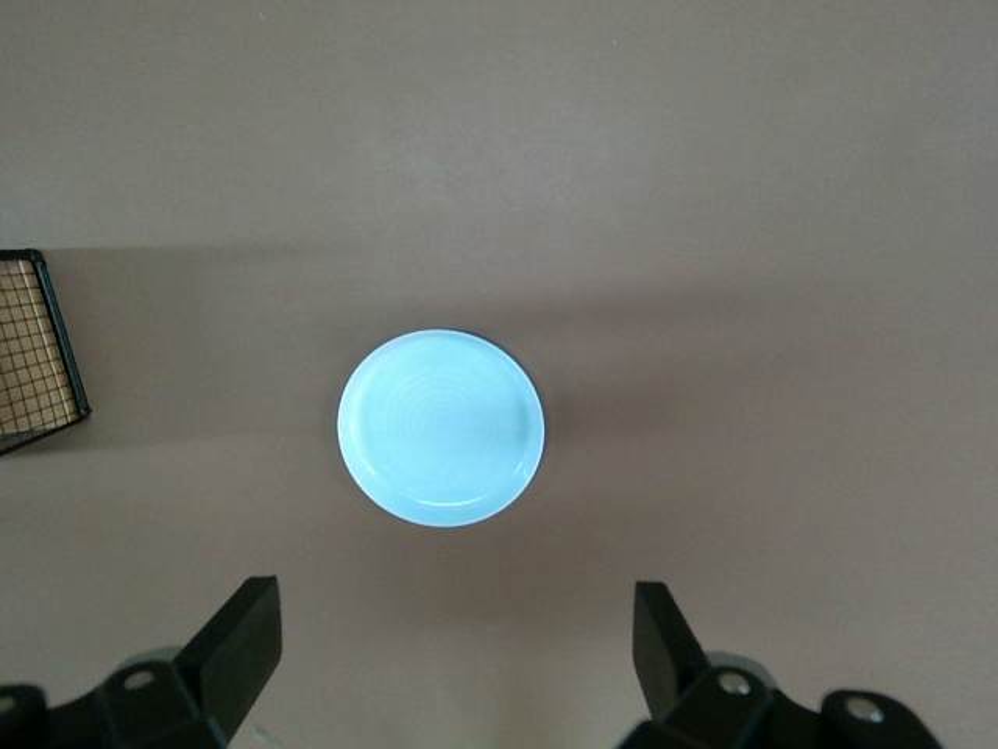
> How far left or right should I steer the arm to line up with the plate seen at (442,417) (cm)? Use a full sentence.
Compared with the fingertips, the plate seen at (442,417) sits off to the side by 4.2 centimeters to the left.
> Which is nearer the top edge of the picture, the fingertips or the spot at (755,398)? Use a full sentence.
The spot at (755,398) is closer to the top edge than the fingertips.
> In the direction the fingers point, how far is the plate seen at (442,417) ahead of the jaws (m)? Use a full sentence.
The gripper's remaining advance to be level with the plate seen at (442,417) is 0.393 meters.
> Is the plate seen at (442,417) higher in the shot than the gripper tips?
Yes.
